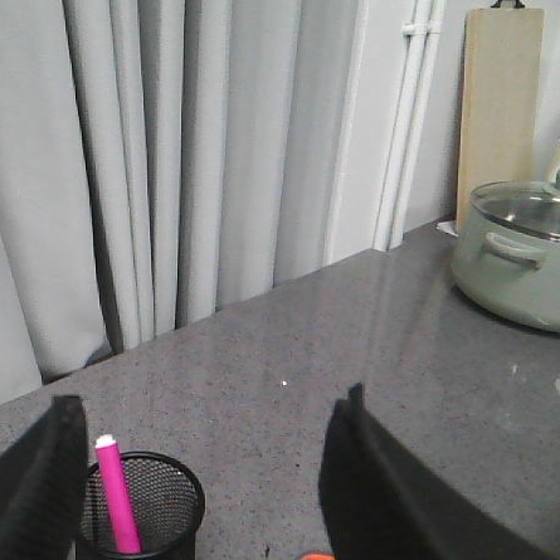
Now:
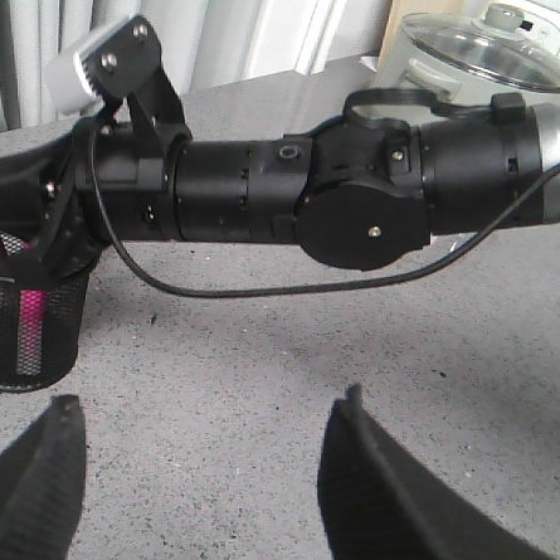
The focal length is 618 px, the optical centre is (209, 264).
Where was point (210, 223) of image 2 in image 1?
moved
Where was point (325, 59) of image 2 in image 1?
[402, 231]
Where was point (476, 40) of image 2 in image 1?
[552, 199]
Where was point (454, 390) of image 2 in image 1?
out of view
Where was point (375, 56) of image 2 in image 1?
[452, 219]
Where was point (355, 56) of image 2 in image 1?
[431, 222]
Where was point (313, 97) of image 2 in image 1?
[396, 273]
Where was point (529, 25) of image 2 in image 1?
out of view
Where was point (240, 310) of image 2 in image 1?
hidden
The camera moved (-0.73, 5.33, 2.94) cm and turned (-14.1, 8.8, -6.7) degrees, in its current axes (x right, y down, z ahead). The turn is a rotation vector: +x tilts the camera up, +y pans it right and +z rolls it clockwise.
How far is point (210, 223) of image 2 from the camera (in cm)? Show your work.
In image 1: it moved, so can't triangulate
Estimated depth: about 31.9 cm
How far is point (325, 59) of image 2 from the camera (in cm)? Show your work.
In image 1: (402, 231)
Lens distortion: small
Without the rotation = (402, 231) rotated by (14.1, -8.8, 6.7) degrees = (319, 95)
Parallax in y = 95 - 59 = 36 px
Pixels from centre = 95 - 264 = -169 px
Depth = (focal length * move down - pixels from centre * move ahead) / parallax = (618 * 5.33 - (-169) * 2.94) / 36 = (3293.94 - (-496.86)) / 36 = 3790.8 / 36 = 105.3 cm
